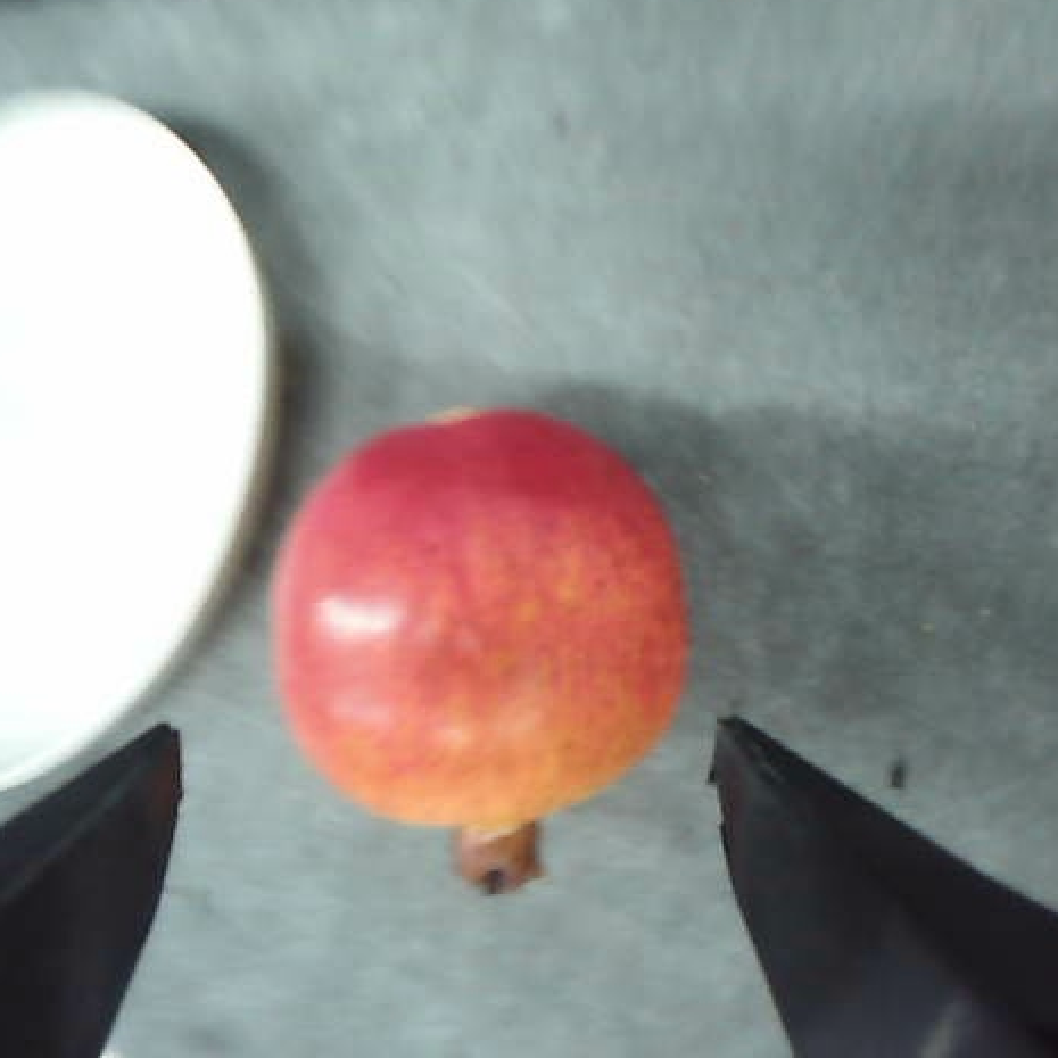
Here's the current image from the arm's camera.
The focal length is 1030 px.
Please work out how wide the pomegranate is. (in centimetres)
About 7.3 centimetres
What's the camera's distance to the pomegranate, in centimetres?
About 16.0 centimetres
